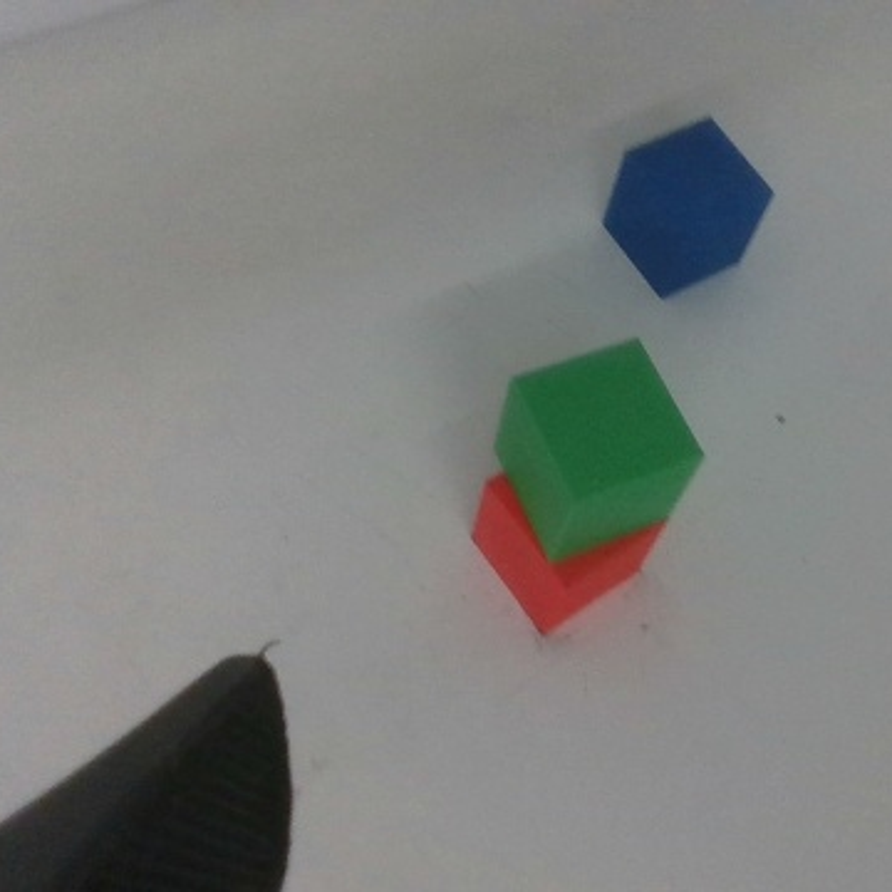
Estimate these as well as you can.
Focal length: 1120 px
Input: Along the direction of approach, how far does the blue cube seen at (687, 204) lie ahead of the tips?
Output: 416 mm
Input: my fingertips and the red cube seen at (543, 568), less than 580 mm apart? Reply YES or NO.
Output: YES
Input: How far off is the green cube seen at (593, 442) from the hand's fingertips?
Output: 253 mm
